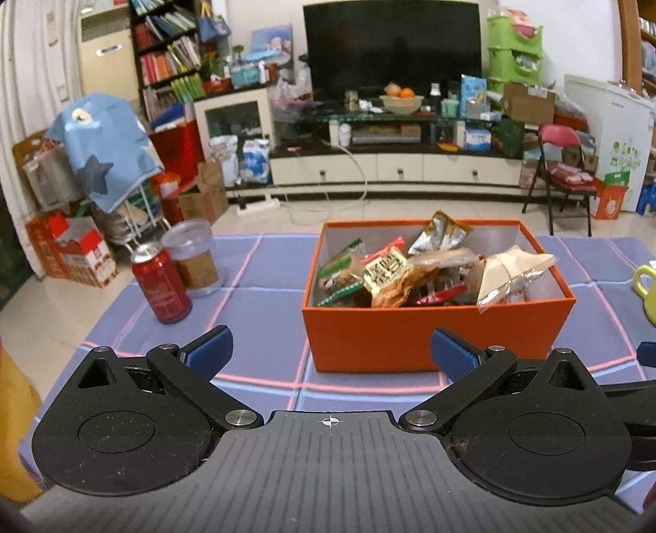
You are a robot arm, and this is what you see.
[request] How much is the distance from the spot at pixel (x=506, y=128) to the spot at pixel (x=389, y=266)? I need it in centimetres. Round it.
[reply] Approx. 140 cm
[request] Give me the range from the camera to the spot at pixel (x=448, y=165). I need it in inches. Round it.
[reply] Approx. 56 in
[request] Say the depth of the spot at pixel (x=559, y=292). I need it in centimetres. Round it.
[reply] Approx. 27 cm
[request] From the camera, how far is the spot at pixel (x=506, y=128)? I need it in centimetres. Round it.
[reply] Approx. 126 cm
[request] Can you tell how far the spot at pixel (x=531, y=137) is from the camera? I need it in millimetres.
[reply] Approx. 1304 mm
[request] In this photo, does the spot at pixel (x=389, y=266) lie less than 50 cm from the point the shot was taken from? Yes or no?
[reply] Yes
